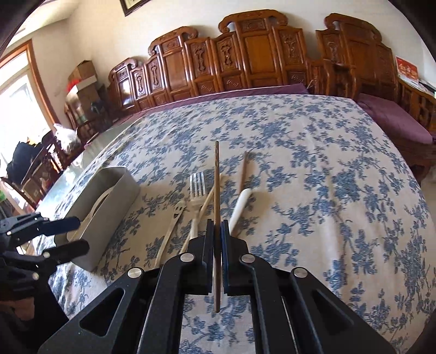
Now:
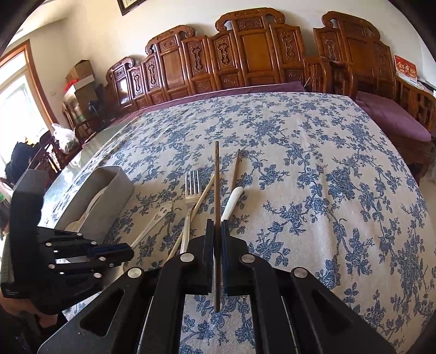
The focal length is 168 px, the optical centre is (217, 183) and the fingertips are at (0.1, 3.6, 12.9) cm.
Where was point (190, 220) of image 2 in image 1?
[197, 221]
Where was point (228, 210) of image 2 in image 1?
[237, 211]
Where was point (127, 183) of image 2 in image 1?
[133, 184]
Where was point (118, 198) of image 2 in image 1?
[124, 199]
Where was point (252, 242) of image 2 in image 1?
[261, 243]
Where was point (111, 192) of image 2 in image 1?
[116, 193]
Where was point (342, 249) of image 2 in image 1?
[348, 249]
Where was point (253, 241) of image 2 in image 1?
[262, 243]
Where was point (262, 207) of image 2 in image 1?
[270, 209]
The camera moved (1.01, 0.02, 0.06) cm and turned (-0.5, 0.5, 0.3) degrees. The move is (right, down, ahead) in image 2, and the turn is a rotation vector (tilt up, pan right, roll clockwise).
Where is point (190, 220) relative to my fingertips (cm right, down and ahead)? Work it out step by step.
In image 1: (197, 221)
Lens distortion: small
Corrected for the turn = (197, 221) rotated by (0.5, -0.5, -0.3) degrees = (196, 220)
Parallax in x = 196 - 190 = 6 px, too small to triangulate
Depth by eye: about 22.5 cm
Right of the camera = (x - centre x) * depth / focal length = (190 - 217) * 22.5 / 168 = -3.6 cm
Down from the camera = (y - centre y) * depth / focal length = (220 - 183) * 22.5 / 168 = 5.0 cm
From the fingertips = (right, down, depth) - fingertips = (-3.6, 5.0, 22.5) - (0.1, 3.6, 12.9) = (-3.7, 1.4, 9.6) cm
Between the fingers? no
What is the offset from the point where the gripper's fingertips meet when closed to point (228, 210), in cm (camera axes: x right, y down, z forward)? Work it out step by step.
In image 1: (237, 211)
Lens distortion: small
Corrected for the turn = (237, 211) rotated by (0.5, -0.5, -0.3) degrees = (236, 209)
Parallax in x = 236 - 228 = 8 px, too small to triangulate
Depth by eye: about 21.1 cm
Right of the camera = (x - centre x) * depth / focal length = (228 - 217) * 21.1 / 168 = 1.4 cm
Down from the camera = (y - centre y) * depth / focal length = (210 - 183) * 21.1 / 168 = 3.4 cm
From the fingertips = (right, down, depth) - fingertips = (1.4, 3.4, 21.1) - (0.1, 3.6, 12.9) = (1.3, -0.2, 8.2) cm
Between the fingers? no
